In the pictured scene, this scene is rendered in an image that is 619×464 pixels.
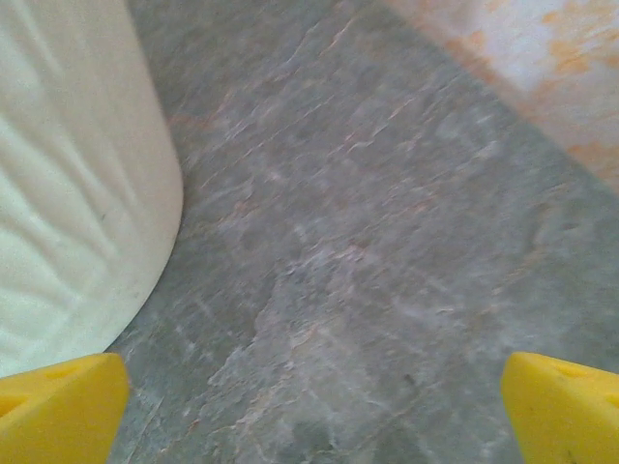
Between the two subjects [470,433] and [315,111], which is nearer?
[470,433]

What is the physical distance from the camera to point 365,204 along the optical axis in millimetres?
213

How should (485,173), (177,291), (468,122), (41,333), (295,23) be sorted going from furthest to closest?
(295,23) → (468,122) → (485,173) → (177,291) → (41,333)

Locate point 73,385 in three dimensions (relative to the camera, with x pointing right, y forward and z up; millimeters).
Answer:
(-48, 74, -31)

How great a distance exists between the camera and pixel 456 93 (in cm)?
26.2

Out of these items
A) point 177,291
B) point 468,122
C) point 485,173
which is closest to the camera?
point 177,291

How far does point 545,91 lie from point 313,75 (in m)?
0.17

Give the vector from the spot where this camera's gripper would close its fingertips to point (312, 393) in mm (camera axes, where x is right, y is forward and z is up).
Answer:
(-1, 69, -36)

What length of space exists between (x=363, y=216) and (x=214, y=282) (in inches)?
3.40

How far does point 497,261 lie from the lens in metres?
0.20

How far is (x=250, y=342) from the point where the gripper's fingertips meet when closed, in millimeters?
86

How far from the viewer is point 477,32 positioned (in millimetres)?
307

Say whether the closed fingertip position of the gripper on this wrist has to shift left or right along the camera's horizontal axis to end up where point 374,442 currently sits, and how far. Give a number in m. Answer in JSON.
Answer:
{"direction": "right", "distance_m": 0.025}

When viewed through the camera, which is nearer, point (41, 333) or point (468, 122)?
point (41, 333)

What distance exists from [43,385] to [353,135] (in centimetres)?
20.5

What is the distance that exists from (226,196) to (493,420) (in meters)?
0.17

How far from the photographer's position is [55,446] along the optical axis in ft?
0.23

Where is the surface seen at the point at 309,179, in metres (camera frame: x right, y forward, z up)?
(-0.003, 0.221, 0.029)

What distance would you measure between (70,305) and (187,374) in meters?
0.06

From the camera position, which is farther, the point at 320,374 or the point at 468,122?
the point at 468,122

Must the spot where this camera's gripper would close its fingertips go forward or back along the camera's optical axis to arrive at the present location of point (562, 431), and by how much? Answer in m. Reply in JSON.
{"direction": "back", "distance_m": 0.020}

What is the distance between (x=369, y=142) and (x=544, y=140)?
113 mm

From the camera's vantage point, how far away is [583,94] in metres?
0.25

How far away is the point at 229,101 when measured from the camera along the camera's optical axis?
254mm

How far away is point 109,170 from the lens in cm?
13.1

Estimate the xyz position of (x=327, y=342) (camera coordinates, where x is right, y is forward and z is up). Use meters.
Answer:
(0.006, 0.173, -0.052)

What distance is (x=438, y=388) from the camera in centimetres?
16.4
